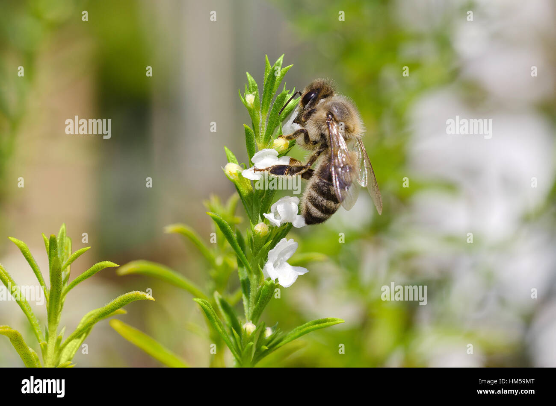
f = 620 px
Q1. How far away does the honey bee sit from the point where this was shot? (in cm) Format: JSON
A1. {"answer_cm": 5.6}

